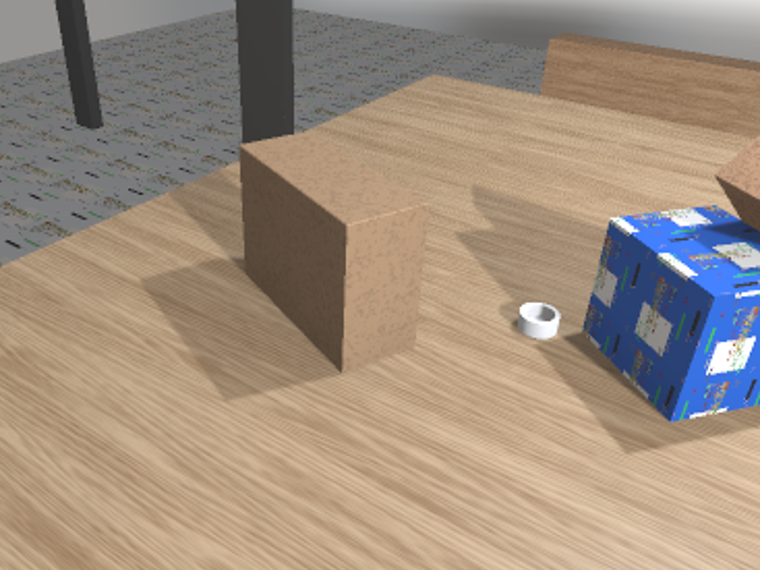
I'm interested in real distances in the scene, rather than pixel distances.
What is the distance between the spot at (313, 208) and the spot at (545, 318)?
Approx. 24 cm.
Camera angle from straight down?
Approx. 58 degrees.
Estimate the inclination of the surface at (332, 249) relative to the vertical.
Approx. 0 degrees.
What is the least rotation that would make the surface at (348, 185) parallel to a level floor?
Approx. 0 degrees.
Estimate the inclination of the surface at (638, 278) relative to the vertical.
Approx. 0 degrees.
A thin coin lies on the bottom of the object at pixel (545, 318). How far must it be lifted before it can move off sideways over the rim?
Approx. 1 cm.
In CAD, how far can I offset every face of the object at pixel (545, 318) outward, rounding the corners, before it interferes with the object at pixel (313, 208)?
Approx. 10 cm.
